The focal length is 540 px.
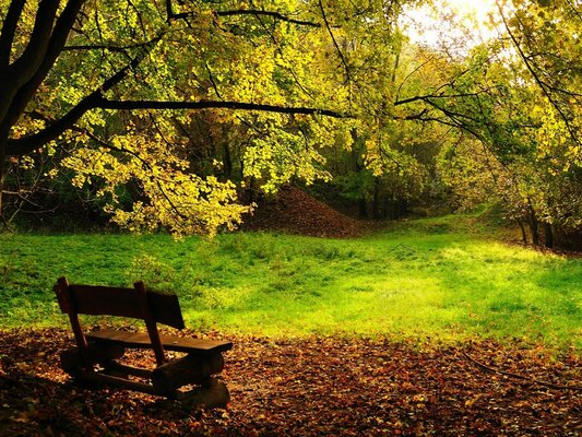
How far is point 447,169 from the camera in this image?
8805 millimetres

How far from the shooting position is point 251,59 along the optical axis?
878 centimetres

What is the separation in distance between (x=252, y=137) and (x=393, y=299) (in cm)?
606

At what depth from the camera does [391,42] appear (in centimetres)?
705

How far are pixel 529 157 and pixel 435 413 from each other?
3911 millimetres

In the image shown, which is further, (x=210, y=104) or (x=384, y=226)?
(x=384, y=226)

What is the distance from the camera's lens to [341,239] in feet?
92.7

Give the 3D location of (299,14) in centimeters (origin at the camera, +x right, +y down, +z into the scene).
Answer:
(14, -325, 855)

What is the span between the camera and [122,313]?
19.3 ft

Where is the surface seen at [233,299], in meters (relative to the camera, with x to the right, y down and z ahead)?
(-1.58, 2.22, 14.65)

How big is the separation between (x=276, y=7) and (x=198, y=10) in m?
2.43

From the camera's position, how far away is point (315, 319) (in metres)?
12.6

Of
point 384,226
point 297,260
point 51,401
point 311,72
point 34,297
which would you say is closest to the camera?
point 51,401

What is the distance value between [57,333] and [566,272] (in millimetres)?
14542

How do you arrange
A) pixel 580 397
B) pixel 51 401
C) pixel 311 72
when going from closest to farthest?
pixel 51 401, pixel 580 397, pixel 311 72

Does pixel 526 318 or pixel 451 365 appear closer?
pixel 451 365

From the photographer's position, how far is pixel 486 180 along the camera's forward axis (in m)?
25.5

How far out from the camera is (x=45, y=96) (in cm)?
951

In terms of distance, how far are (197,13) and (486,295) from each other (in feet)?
35.4

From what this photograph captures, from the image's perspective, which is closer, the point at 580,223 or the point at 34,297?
the point at 34,297

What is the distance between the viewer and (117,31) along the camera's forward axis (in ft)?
30.9

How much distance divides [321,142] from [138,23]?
386 cm

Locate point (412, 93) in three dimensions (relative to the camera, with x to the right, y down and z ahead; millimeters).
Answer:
(1932, -1993, 8510)
